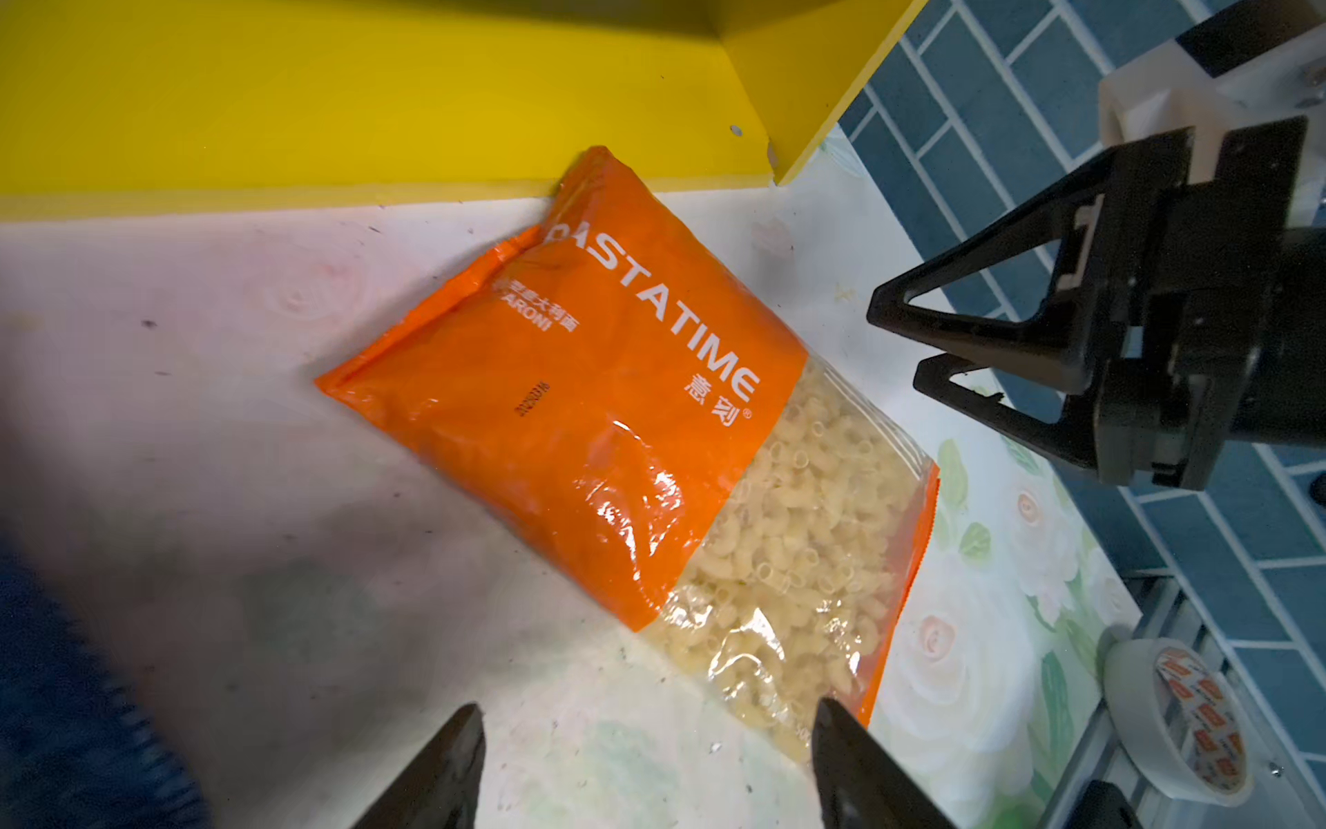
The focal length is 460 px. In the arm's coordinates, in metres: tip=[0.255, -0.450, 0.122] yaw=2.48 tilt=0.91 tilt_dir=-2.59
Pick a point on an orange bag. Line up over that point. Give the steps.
Orange bag: at (574, 401)
Spot straight below the gripper: (527, 685)
Offset right in the image: about 0.000 m
Offset up in the image: about 0.096 m
Image right, in the arm's axes = (cos(yaw), sin(yaw)) = (cos(2.48), sin(2.48)) = (-0.789, 0.614)
Image up, in the arm's axes = (-sin(yaw), cos(yaw)) = (-0.614, -0.789)
Move = offset right * image right + offset up * image up = 0.000 * (-0.789, 0.614) + 0.096 * (-0.614, -0.789) = (-0.059, -0.076) m
Goal = tip + move = (0.255, -0.450) + (-0.059, -0.076) = (0.196, -0.526) m
Length of the move = sqrt((-0.059)^2 + (-0.076)^2) = 0.096 m
Lined up to begin with (within 0.02 m)? 0.096 >= 0.02, so no
